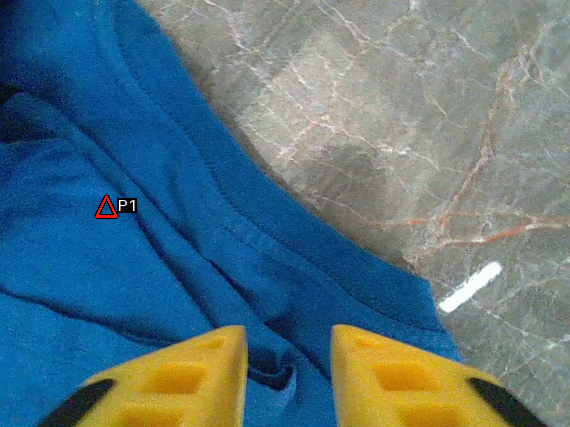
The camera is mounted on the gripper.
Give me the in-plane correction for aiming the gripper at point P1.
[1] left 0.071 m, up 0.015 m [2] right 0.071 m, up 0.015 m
1
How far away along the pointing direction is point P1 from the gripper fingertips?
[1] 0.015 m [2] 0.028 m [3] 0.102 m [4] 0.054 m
4
